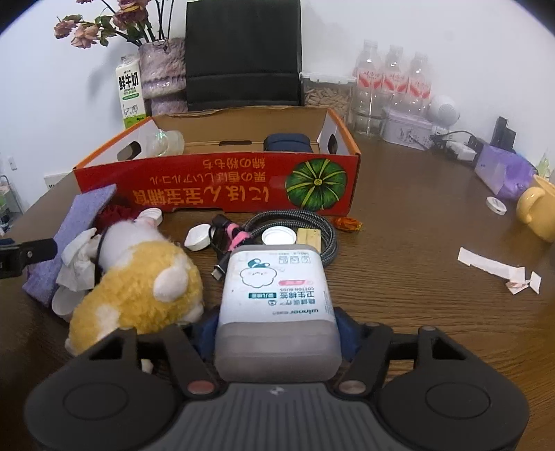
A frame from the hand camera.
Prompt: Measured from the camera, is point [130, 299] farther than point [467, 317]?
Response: No.

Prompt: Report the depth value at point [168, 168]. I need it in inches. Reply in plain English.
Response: The picture puts point [168, 168] at a depth of 9.2 inches.

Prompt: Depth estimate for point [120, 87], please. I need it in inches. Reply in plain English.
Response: The distance between the lens and point [120, 87] is 19.2 inches.

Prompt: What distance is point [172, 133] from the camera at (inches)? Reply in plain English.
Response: The estimated depth of point [172, 133] from the camera is 14.1 inches.

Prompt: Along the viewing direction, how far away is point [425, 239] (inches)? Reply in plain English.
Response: Point [425, 239] has a depth from the camera of 9.6 inches.

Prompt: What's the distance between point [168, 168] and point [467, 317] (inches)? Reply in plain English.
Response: The actual distance between point [168, 168] and point [467, 317] is close to 12.2 inches.

